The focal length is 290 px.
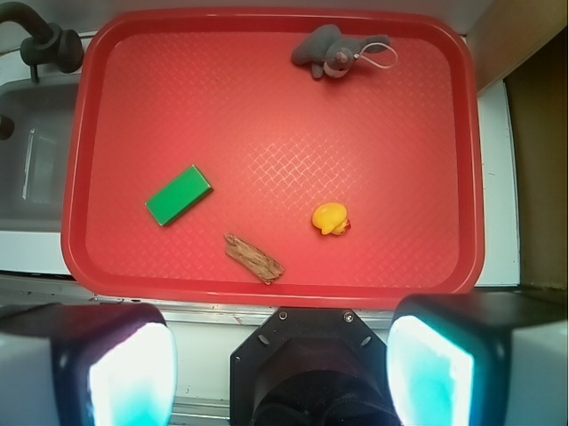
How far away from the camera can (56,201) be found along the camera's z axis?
337mm

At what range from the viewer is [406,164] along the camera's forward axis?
31.9 cm

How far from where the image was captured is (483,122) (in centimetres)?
33.0

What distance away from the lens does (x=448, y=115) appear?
32.2cm

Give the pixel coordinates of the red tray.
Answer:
[267, 285]

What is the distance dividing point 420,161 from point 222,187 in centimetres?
22.0

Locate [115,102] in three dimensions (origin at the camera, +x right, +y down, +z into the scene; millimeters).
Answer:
(-180, -133, 330)

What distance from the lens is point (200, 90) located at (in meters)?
0.330

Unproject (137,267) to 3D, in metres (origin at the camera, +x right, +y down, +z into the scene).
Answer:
(-0.143, 0.054, 0.313)

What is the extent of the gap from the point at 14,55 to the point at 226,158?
345 millimetres

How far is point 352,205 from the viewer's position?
0.315 m

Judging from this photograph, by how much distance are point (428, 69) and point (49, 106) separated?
463mm

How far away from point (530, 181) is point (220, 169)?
342 millimetres

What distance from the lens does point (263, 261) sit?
30.1 centimetres

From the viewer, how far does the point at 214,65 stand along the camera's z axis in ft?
1.090
